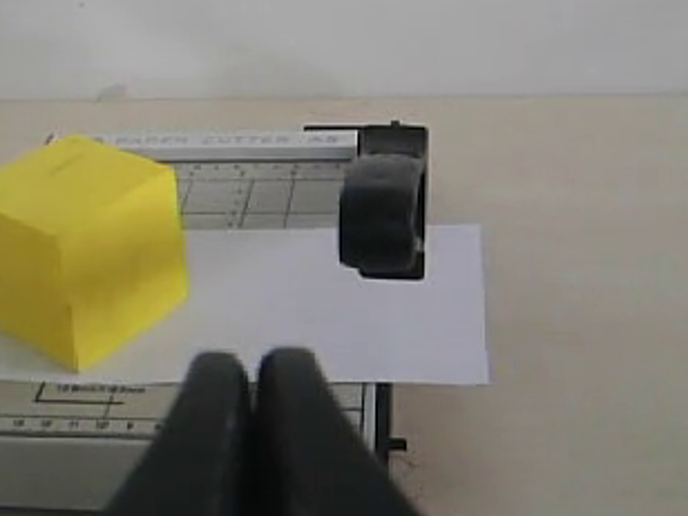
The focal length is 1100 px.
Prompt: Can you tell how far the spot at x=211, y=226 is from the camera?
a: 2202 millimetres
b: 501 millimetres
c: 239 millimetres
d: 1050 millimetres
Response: b

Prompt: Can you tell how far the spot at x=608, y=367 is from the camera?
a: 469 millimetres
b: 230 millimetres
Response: a

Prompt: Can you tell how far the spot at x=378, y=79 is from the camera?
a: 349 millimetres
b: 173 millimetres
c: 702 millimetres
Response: c

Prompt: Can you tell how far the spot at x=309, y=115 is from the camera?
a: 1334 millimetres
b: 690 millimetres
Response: b

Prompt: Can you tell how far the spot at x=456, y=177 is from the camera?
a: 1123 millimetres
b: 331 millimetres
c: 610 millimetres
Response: c

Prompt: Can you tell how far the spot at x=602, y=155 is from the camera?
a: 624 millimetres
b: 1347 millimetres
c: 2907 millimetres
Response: a

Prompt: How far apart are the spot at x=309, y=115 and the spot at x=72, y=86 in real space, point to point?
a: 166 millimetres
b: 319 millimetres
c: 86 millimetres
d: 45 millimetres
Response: a

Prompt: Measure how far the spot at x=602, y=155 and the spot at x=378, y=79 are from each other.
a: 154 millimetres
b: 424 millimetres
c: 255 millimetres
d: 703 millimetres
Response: a

